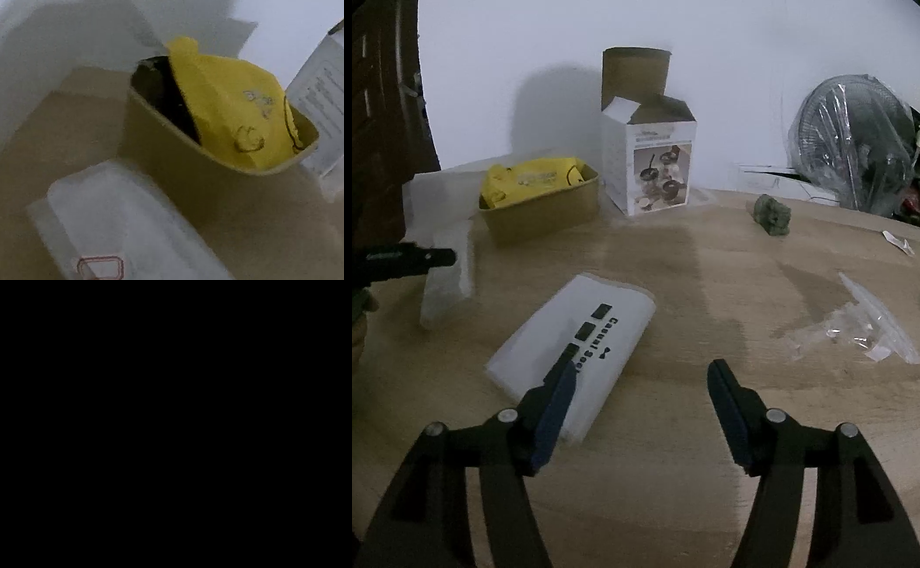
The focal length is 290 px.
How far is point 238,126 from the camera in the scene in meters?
0.159

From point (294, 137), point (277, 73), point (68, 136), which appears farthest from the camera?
point (277, 73)

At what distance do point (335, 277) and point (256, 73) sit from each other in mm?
170

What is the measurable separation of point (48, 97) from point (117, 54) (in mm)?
228

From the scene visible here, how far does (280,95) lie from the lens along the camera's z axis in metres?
0.239

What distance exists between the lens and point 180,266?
0.121 meters

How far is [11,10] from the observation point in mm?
335

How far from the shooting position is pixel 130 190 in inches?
5.78

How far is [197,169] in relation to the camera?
0.504 ft

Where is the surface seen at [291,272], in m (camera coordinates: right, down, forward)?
(0.083, 0.085, 0.171)

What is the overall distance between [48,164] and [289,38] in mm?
551

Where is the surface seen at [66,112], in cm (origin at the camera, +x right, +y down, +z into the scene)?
(-8.5, -2.5, 22.9)

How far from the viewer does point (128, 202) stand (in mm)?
141

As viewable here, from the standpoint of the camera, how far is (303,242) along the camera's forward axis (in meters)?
0.199

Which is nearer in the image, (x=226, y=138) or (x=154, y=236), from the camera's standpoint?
(x=154, y=236)

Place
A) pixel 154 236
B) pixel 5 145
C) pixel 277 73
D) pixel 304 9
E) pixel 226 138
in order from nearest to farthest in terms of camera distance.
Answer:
pixel 154 236 < pixel 226 138 < pixel 5 145 < pixel 304 9 < pixel 277 73

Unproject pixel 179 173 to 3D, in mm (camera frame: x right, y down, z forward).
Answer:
(4, 19, 164)

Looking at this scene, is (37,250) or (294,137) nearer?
(37,250)

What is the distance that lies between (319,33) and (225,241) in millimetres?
581

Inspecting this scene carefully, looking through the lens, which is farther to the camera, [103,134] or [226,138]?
[103,134]

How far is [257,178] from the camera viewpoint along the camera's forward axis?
0.496 ft

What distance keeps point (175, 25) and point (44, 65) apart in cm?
23.8

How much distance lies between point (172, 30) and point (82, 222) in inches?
15.68
